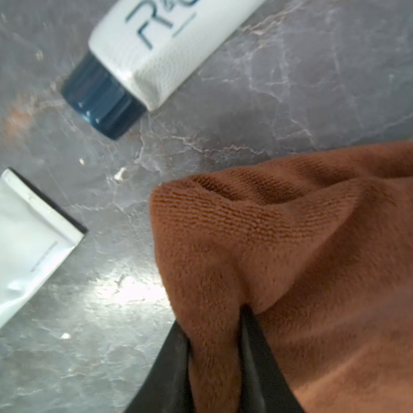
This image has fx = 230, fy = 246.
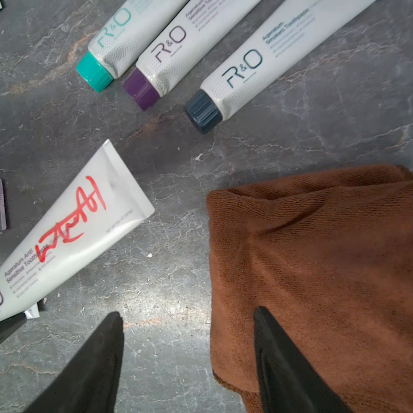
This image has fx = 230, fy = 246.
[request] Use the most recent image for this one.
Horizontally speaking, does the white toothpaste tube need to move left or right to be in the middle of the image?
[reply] Left
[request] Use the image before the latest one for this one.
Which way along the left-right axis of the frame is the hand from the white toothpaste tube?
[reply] Right
